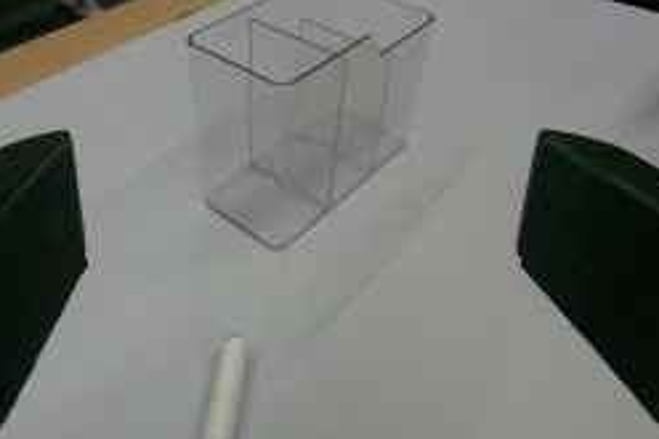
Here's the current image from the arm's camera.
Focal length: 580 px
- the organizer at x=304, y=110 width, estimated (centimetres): 14.4
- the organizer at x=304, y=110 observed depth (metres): 0.252
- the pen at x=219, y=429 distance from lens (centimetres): 22.6
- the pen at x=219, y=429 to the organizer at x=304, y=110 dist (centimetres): 13.6
